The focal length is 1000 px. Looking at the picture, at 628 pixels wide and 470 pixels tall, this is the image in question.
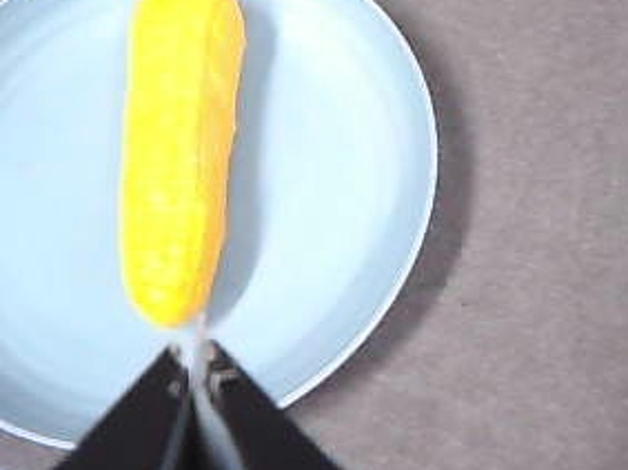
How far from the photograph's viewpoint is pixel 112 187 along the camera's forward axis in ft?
1.21

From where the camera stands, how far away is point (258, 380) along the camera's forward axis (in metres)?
0.33

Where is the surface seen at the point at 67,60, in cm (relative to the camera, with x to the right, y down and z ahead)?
(-9.9, -7.0, 39.3)

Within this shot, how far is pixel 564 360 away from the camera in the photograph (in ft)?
1.07

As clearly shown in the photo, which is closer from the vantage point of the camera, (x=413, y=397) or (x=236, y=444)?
(x=236, y=444)

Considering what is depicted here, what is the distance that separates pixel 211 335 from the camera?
13.31 inches

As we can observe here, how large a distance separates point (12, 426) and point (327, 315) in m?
0.11

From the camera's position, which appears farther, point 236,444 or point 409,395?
point 409,395

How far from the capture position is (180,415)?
109 mm

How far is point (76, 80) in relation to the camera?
1.278ft

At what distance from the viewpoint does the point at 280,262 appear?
346mm

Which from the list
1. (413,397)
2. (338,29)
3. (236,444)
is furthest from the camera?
(338,29)

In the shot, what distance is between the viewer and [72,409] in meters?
0.33

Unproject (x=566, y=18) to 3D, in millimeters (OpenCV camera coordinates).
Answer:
(92, -79, 376)

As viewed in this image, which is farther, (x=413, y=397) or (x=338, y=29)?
(x=338, y=29)

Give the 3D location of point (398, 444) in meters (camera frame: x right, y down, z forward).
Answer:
(0.026, 0.065, 0.322)

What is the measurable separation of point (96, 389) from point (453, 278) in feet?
0.41

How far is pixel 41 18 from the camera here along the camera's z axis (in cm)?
39.2

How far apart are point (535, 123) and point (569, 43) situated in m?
0.04

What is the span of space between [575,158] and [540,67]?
0.127ft

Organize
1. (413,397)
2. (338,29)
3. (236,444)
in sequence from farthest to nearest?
(338,29) → (413,397) → (236,444)

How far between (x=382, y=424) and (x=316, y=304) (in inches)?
1.73
